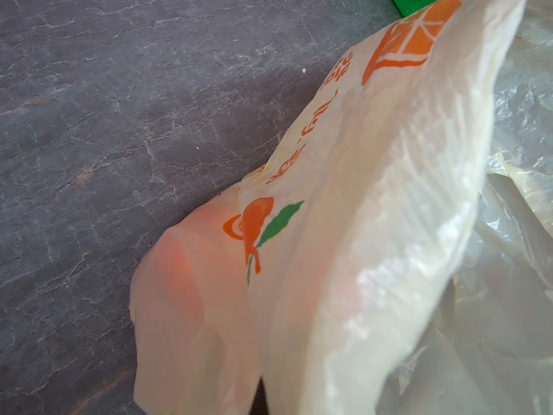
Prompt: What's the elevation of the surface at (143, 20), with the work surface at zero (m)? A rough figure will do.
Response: ~0.00 m.

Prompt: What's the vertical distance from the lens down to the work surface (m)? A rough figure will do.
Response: ~0.27 m.

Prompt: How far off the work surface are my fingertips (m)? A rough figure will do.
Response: ~0.17 m.

